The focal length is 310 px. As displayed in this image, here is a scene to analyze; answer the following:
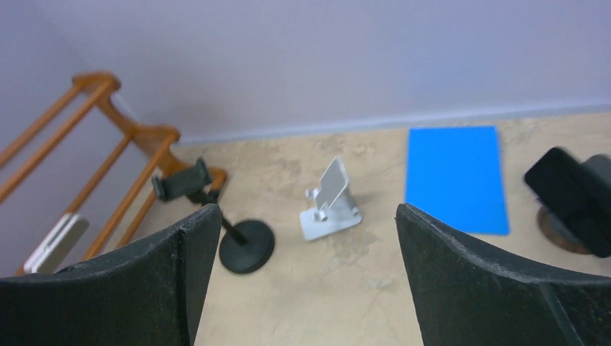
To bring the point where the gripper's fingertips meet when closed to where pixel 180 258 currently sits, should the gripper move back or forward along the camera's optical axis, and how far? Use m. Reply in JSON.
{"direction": "back", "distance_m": 0.046}

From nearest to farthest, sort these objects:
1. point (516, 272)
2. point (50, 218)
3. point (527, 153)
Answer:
point (516, 272)
point (527, 153)
point (50, 218)

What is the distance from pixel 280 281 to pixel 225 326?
0.379 feet

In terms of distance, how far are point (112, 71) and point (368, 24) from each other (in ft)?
1.952

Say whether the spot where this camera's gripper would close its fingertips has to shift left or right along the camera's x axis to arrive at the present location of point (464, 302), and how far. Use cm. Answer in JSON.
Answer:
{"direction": "right", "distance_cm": 4.3}

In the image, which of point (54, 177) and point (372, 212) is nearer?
point (372, 212)

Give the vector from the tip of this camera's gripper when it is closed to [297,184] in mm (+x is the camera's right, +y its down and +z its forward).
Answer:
(-29, -3, 517)

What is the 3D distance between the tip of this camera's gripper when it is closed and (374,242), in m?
0.413

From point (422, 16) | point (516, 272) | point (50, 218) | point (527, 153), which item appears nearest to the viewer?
point (516, 272)

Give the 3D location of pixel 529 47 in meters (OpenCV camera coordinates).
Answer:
(0.372, -0.223, 0.528)

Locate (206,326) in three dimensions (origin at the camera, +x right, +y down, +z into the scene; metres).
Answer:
(-0.179, 0.253, 0.529)

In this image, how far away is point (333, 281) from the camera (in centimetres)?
51.5

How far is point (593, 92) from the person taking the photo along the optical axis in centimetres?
57.6

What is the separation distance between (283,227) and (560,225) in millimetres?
448

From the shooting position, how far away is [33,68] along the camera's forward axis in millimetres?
614

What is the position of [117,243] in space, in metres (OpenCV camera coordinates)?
(-0.437, 0.146, 0.698)

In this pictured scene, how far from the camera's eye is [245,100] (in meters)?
0.729

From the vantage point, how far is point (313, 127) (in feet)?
2.478

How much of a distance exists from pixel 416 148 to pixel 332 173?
0.675 ft

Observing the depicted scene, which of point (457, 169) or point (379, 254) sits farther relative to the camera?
point (457, 169)

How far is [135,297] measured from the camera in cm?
7.7

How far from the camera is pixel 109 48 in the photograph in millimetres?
673

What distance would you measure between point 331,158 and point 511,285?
2.044 feet

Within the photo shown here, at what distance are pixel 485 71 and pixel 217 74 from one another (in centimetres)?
53.8

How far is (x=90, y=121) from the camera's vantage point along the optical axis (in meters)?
0.720

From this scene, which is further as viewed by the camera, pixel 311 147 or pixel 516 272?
pixel 311 147

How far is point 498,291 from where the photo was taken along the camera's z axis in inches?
2.72
